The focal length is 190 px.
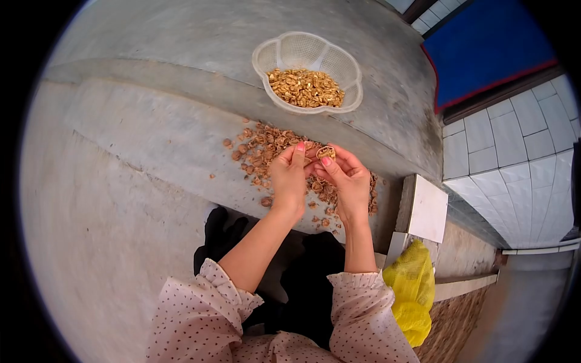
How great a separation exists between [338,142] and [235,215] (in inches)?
16.37

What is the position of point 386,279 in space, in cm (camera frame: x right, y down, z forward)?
(26.6, 30.3, 50.4)

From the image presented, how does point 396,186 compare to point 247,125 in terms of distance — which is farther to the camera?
point 396,186

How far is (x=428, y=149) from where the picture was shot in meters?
0.578

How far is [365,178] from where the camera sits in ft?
0.963

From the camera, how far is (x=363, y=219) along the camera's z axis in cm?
28.3

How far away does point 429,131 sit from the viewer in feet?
1.978

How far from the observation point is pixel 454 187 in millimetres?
596

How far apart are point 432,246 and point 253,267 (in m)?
0.687

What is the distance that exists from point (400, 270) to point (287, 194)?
0.479 m

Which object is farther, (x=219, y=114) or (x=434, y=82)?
(x=434, y=82)

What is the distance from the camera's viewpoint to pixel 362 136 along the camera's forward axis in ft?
1.630

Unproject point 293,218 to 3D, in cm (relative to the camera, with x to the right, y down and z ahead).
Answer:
(-1.5, 4.9, 26.9)

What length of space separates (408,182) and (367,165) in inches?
6.78

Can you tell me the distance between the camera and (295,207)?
264 mm

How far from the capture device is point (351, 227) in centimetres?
29.0

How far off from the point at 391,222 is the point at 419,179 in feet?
0.760

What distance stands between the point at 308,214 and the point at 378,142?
12.85 inches

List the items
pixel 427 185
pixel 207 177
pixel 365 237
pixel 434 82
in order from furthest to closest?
1. pixel 434 82
2. pixel 427 185
3. pixel 207 177
4. pixel 365 237

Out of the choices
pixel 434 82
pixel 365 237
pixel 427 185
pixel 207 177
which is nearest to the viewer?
pixel 365 237

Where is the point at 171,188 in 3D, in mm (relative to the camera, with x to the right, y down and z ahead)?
(-529, 13, 603)

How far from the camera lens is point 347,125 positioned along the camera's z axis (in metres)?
0.474

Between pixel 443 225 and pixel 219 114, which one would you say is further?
pixel 443 225
